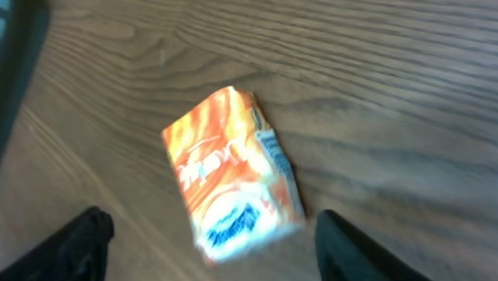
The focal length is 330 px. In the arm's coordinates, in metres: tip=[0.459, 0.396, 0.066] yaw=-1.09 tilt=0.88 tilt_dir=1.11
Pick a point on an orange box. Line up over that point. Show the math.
Orange box: at (232, 167)
Going straight down, the gripper lands at: (291, 214)
Offset right in the image ~ -0.027 m
Offset up in the image ~ 0.020 m
Image right, in the arm's axes = (cos(yaw), sin(yaw)) = (cos(-1.09), sin(-1.09)) = (0.462, -0.887)
Image up, in the arm's axes = (-sin(yaw), cos(yaw)) = (0.887, 0.462)
Move = offset right * image right + offset up * image up = -0.027 * (0.462, -0.887) + 0.020 * (0.887, 0.462) = (0.005, 0.033) m
Target = tip + move = (0.459, 0.396) + (0.005, 0.033) = (0.464, 0.429) m
Distance to move = sqrt(0.005**2 + 0.033**2) = 0.033 m
Lined up to begin with (within 0.02 m)? 0.033 >= 0.02, so no
